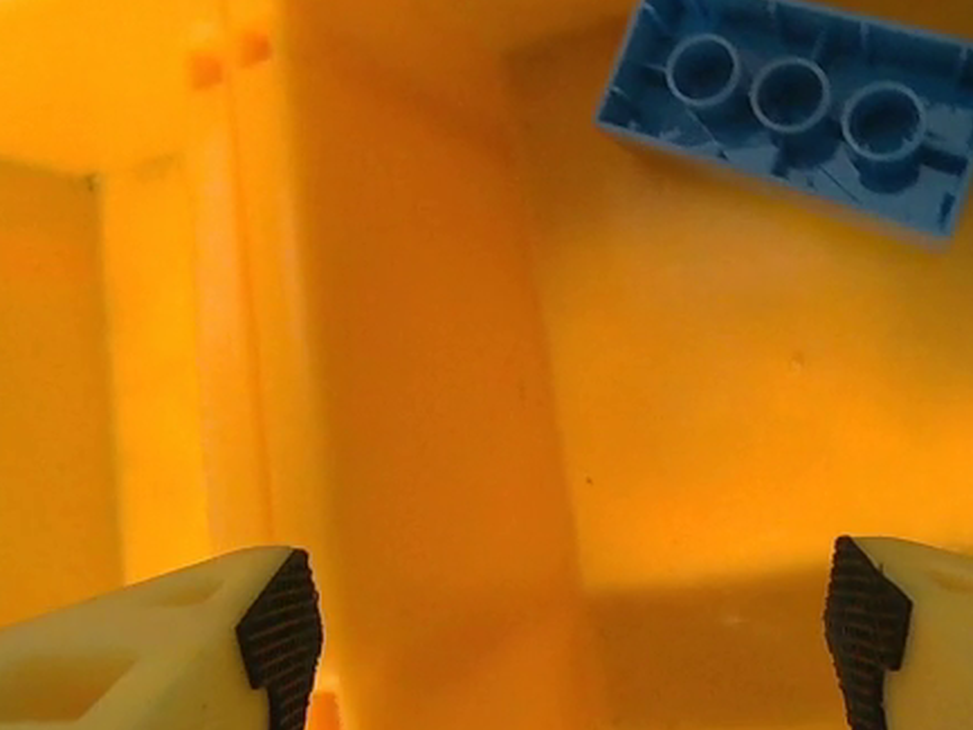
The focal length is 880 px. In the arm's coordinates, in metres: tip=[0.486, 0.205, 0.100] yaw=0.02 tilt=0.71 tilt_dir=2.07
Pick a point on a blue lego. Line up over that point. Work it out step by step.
Blue lego: at (861, 113)
Where the gripper would land: (725, 503)
Offset right in the image ≈ 0.031 m
Offset up in the image ≈ 0.065 m
Image right, in the arm's axes = (cos(yaw), sin(yaw)) = (cos(0.02), sin(0.02)) = (1.000, 0.020)
Image up, in the arm's axes = (-sin(yaw), cos(yaw)) = (-0.020, 1.000)
Move = offset right · image right + offset up · image up = 0.031 · (1.000, 0.020) + 0.065 · (-0.020, 1.000) = (0.030, 0.066) m
New position = tip + move = (0.486, 0.205) + (0.030, 0.066) = (0.516, 0.271) m
Distance to move = √(0.030² + 0.066²) = 0.072 m
Lined up already (within 0.02 m)? 0.072 ≥ 0.02, so no
